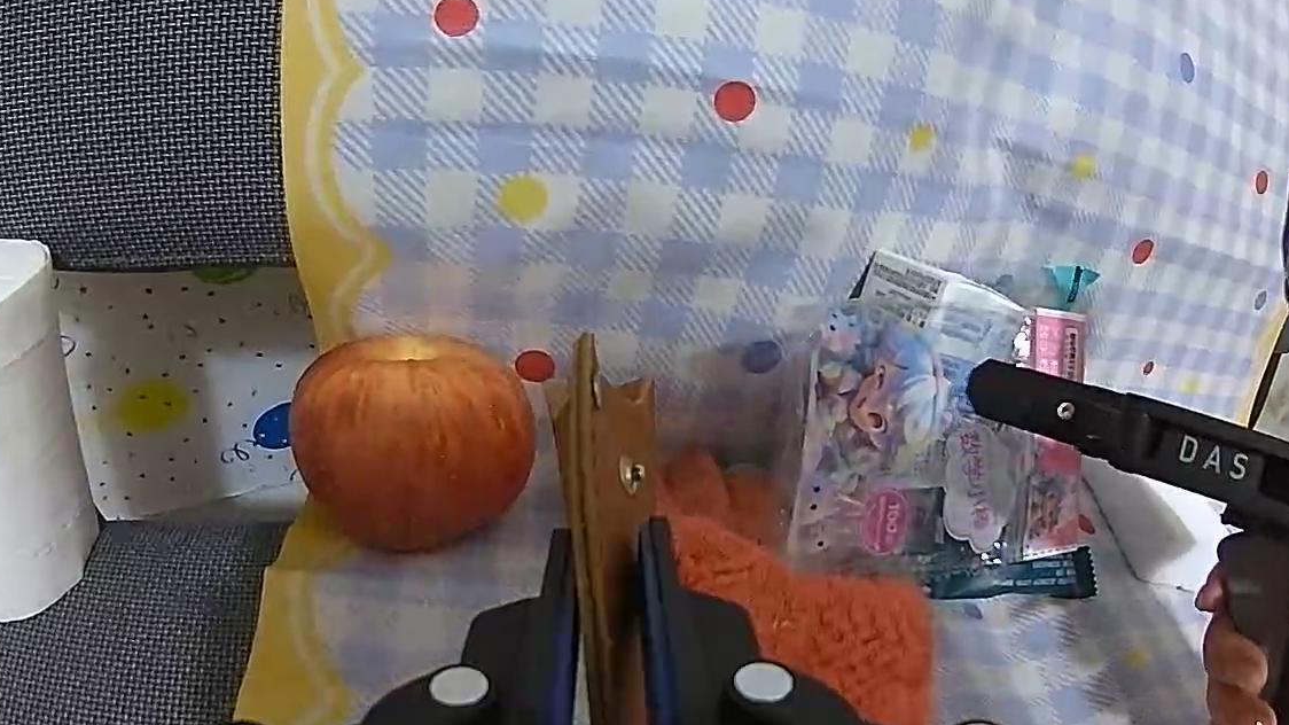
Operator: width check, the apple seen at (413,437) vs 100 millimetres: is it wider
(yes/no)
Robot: no
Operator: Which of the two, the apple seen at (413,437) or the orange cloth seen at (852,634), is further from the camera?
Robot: apple
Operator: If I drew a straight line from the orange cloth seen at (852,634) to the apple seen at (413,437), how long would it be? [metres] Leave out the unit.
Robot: 0.137
